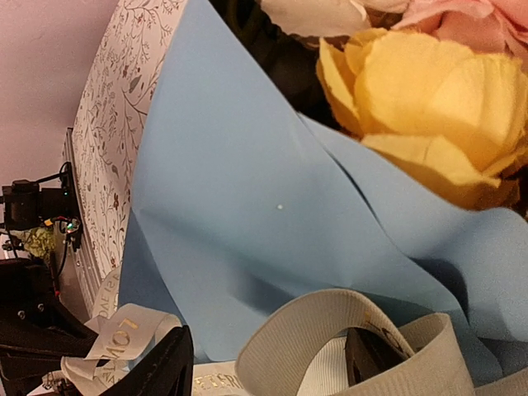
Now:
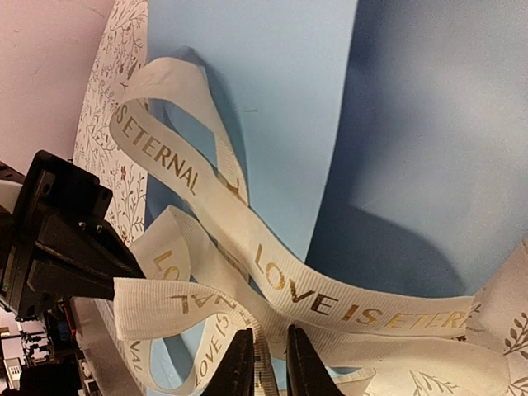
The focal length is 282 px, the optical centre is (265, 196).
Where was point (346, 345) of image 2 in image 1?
out of view
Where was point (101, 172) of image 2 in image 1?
[94, 178]
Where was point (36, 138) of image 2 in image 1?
[36, 104]
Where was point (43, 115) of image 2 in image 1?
[45, 81]
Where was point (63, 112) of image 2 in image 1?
[66, 80]
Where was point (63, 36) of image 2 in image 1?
[74, 0]
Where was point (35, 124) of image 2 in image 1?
[36, 91]
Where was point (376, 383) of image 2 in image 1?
out of view
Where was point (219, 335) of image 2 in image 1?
out of view
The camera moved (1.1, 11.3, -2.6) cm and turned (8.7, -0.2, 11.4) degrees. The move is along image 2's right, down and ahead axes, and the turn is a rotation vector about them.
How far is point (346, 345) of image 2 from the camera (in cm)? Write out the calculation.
Match in image 1: out of view, so can't triangulate
Depth ≈ 10.1 cm
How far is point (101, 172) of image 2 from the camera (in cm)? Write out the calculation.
Match in image 1: (94, 178)
Lens distortion: too large to triangulate
Depth ≈ 37.9 cm
